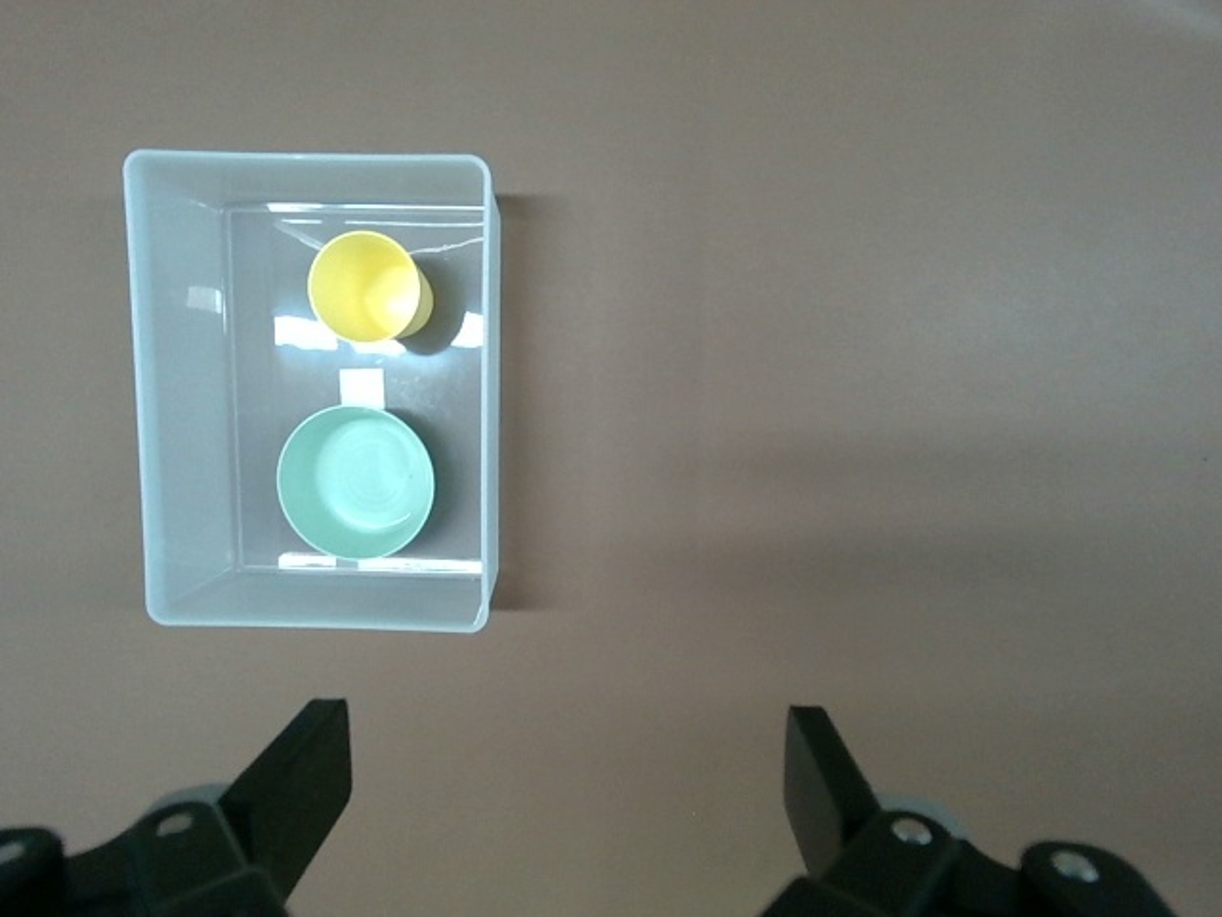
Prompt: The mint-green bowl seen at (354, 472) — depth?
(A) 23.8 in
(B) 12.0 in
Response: A

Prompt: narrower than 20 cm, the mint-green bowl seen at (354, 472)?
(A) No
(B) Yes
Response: B

